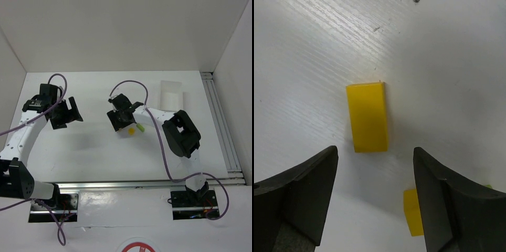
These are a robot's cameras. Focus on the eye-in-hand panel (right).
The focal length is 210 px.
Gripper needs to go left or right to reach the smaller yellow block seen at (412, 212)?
right

